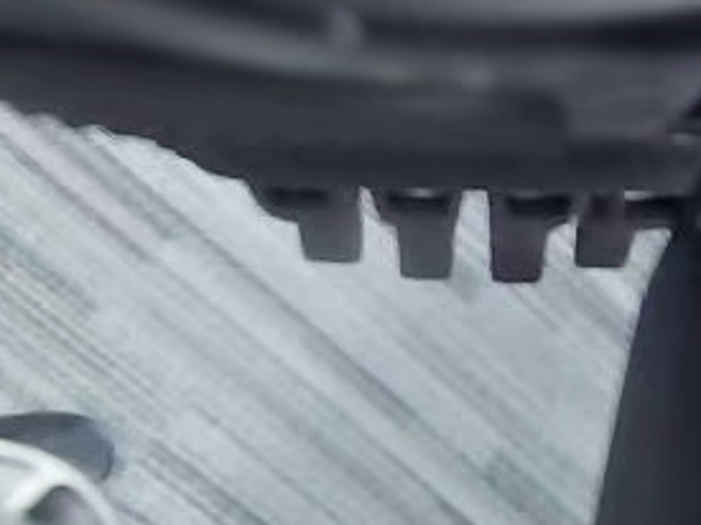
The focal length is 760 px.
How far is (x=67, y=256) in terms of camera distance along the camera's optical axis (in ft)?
1.912

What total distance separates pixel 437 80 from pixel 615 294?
69.2 centimetres

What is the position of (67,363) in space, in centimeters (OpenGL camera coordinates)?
(-19.3, -7.2, -57.2)

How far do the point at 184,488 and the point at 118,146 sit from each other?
10.10 inches

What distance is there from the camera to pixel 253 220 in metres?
0.620

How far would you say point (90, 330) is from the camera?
58.0 centimetres

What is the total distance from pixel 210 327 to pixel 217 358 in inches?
0.94

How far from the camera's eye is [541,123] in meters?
0.059

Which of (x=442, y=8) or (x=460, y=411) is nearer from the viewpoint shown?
(x=442, y=8)

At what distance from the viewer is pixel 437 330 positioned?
2.119ft

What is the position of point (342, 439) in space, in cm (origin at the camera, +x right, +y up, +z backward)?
(-0.5, -14.4, -61.3)

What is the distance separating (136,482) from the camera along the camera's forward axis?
22.54 inches

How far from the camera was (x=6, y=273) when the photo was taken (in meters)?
0.571

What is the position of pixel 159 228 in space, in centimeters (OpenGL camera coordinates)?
(-13.9, 2.4, -60.2)

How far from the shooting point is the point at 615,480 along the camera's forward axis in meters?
0.059

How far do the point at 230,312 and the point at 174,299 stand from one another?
41mm

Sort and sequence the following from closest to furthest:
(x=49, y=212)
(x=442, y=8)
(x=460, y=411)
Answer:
1. (x=442, y=8)
2. (x=49, y=212)
3. (x=460, y=411)

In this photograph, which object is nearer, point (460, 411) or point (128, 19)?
point (128, 19)

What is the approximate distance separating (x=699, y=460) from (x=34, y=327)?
0.573 metres

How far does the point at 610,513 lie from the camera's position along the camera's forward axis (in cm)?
5.9

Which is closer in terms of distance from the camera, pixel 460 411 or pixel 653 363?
pixel 653 363

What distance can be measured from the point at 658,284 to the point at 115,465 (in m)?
0.561

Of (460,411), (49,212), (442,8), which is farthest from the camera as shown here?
(460,411)
